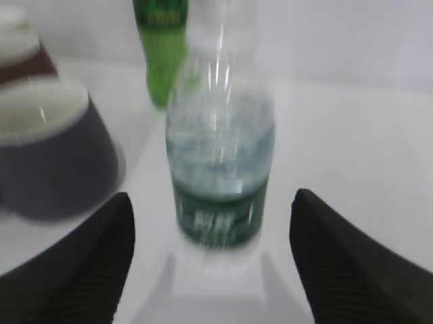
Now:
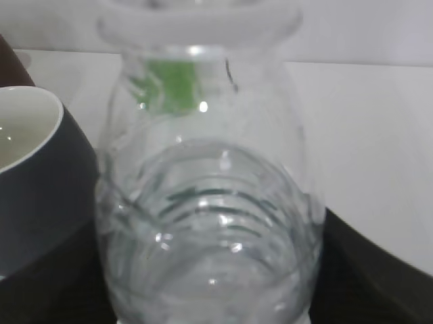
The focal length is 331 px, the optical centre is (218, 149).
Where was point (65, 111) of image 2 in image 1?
[90, 97]
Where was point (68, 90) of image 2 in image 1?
[89, 89]
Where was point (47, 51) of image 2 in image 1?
[73, 57]
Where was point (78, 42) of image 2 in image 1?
[100, 50]
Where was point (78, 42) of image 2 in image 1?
[100, 51]
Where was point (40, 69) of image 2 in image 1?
[66, 71]
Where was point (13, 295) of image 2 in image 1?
on the gripper
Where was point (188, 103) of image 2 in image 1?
hidden
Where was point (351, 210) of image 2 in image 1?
hidden
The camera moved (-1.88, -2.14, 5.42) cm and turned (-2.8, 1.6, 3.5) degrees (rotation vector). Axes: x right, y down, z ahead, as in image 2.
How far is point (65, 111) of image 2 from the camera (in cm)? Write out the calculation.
Match in image 1: (90, 97)
Lens distortion: small
Corrected for the turn = (90, 97) rotated by (2.8, -1.6, -3.5) degrees = (75, 88)
Parallax in y = 88 - 111 = -23 px
Pixels from centre = 88 - 149 = -61 px
Depth = (focal length * move down - pixels from centre * move ahead) / parallax = (331 * (-2.14) - (-61) * 5.42) / (-23) = (-708.34 - (-330.62)) / (-23) = -377.72 / (-23) = 16.4 cm
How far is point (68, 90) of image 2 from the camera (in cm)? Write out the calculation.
Match in image 1: (89, 89)
Lens distortion: small
Corrected for the turn = (89, 89) rotated by (2.8, -1.6, -3.5) degrees = (73, 80)
Parallax in y = 80 - 90 = -10 px
Pixels from centre = 80 - 149 = -69 px
Depth = (focal length * move down - pixels from centre * move ahead) / parallax = (331 * (-2.14) - (-69) * 5.42) / (-10) = (-708.34 - (-373.98)) / (-10) = -334.36 / (-10) = 33.4 cm
